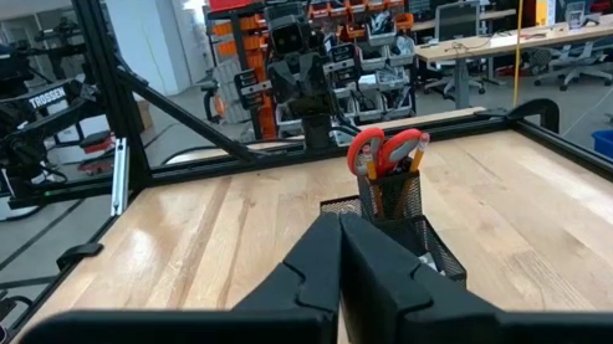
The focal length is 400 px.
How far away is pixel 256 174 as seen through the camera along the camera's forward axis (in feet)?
2.433

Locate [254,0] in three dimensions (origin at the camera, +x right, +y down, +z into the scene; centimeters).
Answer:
(-31.0, -101.6, 235.4)

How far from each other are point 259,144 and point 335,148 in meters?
0.175

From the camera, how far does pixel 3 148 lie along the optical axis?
0.706 meters

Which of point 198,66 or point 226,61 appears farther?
point 198,66

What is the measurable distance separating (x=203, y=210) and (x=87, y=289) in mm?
202

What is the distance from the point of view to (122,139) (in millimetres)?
720

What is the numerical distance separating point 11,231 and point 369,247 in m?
3.182

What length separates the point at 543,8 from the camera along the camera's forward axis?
2497mm

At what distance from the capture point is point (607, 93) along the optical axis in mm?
3294

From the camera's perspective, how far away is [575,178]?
21.43 inches

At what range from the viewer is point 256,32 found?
237.9cm

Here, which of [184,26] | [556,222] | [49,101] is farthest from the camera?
[184,26]

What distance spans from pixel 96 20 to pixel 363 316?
0.735 meters

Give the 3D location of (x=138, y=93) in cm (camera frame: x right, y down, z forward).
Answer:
(-29.8, -13.9, 70.6)

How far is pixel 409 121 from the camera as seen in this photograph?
0.844 metres

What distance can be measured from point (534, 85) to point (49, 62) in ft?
13.528

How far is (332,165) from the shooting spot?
2.375 feet

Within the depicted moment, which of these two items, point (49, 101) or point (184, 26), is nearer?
point (49, 101)

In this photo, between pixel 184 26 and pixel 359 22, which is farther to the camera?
pixel 184 26

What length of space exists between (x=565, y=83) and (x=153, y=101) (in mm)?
3869

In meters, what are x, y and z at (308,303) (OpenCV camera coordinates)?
(0.000, 0.020, 0.061)

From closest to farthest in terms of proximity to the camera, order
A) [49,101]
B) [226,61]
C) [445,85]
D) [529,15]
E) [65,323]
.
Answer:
[65,323] < [49,101] < [226,61] < [529,15] < [445,85]
